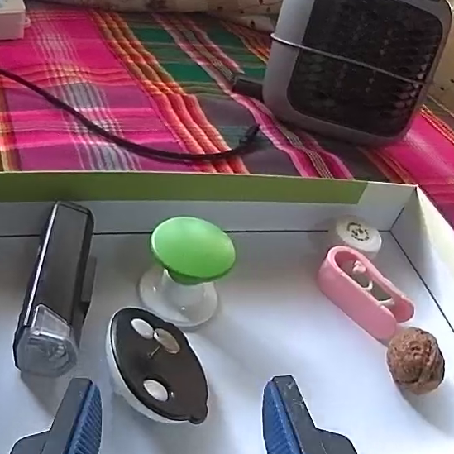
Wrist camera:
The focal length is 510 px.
**Question:** If the image's left-right axis were reversed, which side of the green-topped knob would the walnut be on: left or right?
**Answer:** Left

**Question:** Rebuilding this photo as paper cutout layers, should the black round disc be placed behind the white round cap at (356,236)?
**Answer:** No

**Question:** Which is safer from a crop that removes the bottom part of the photo, the black round disc or the white round cap at (356,236)?
**Answer:** The white round cap

**Question:** Which direction would be a mistaken instruction for sliding from the green-topped knob over to the pink clip in this image, left or right?
**Answer:** Left

**Question:** If the robot grabbed the black round disc when it meant to grab the walnut, did it err to the right or left?
**Answer:** Left

**Question:** If you spun the picture half a turn, which of the green-topped knob or the black round disc would sit lower in the frame?
**Answer:** The green-topped knob

